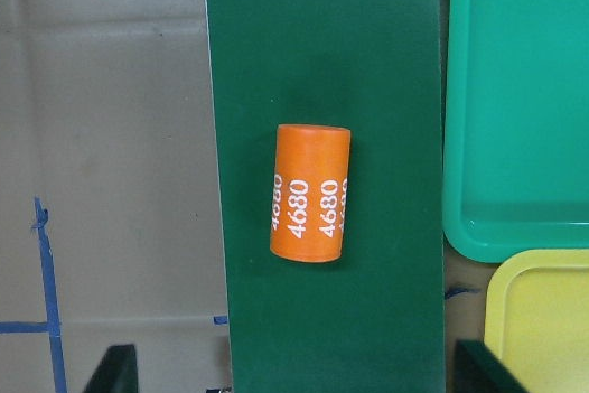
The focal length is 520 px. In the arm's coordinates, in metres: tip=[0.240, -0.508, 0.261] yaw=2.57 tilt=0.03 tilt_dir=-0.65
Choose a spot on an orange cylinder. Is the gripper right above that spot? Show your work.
Orange cylinder: pixel (312, 152)
Where the gripper would land: (281, 233)
Offset right in the picture ~ 0.020 m
Offset up in the picture ~ 0.052 m
Picture right, in the arm's axes = (cos(yaw), sin(yaw)) = (cos(2.57), sin(2.57)) = (-0.841, 0.541)
Picture up, in the arm's axes = (-sin(yaw), cos(yaw)) = (-0.541, -0.841)
Move = offset right * picture right + offset up * picture up = 0.020 * (-0.841, 0.541) + 0.052 * (-0.541, -0.841) = (-0.045, -0.033) m
New position = tip + move = (0.240, -0.508) + (-0.045, -0.033) = (0.195, -0.541) m
Length of the move = sqrt((-0.045)**2 + (-0.033)**2) = 0.056 m
Lined up (within 0.02 m)? 0.056 >= 0.02, so no
